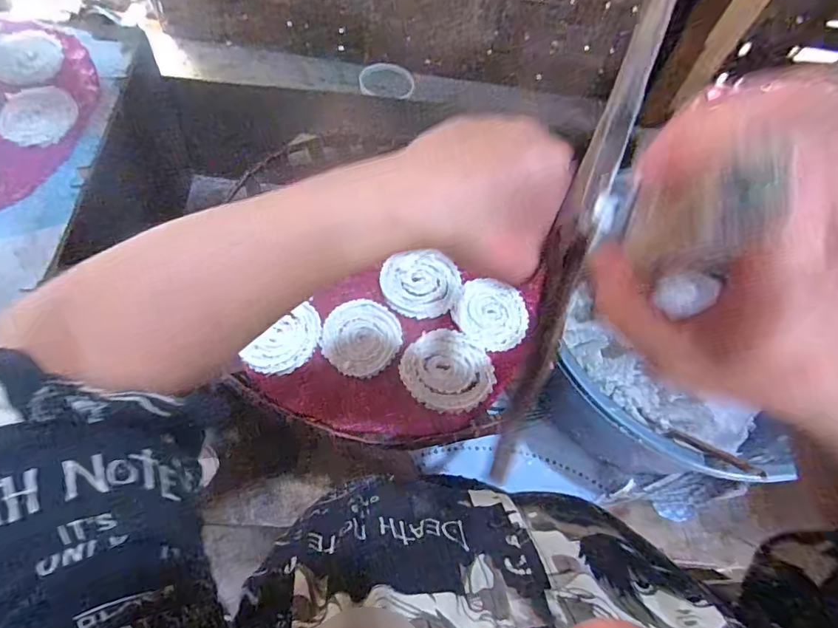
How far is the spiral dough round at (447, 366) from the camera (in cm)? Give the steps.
Opposite edges: (398, 372), (494, 372)
True size: about 9.4 cm
Apparent size = 494 - 398 = 96 px
Focal length: about 500 px
Depth = focal length * true size / apparent size = 500 * 9.4 / 96 = 49.0 cm
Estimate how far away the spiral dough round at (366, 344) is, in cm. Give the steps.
Opposite edges: (320, 339), (402, 339)
True size: about 8.2 cm
Apparent size = 402 - 320 = 82 px
Depth = focal length * true size / apparent size = 500 * 8.2 / 82 = 50.0 cm
